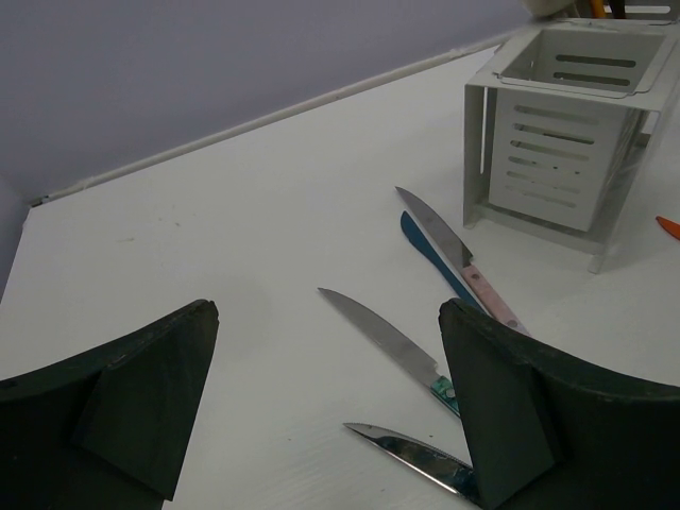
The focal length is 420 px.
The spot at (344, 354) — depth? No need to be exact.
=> Approx. 29 cm.
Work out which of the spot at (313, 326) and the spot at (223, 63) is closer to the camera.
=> The spot at (313, 326).
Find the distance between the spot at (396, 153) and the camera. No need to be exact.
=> Approx. 44 cm.
